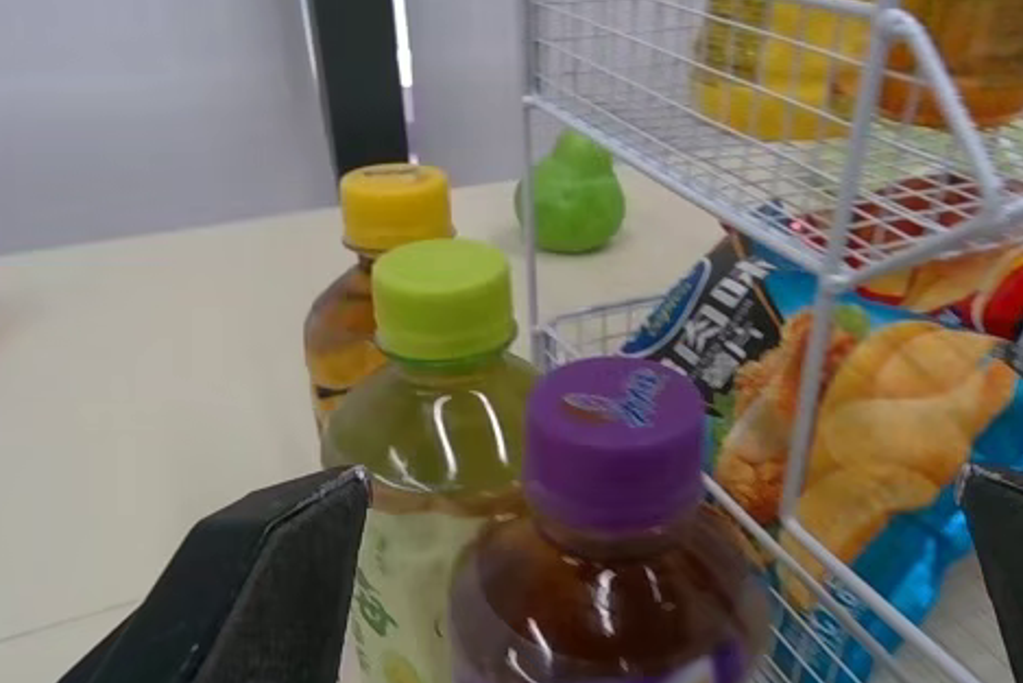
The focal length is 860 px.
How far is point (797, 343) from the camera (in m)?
0.279
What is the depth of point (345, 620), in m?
0.092
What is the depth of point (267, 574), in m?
0.072
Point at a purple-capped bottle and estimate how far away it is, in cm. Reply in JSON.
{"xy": [603, 651], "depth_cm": 14.0}
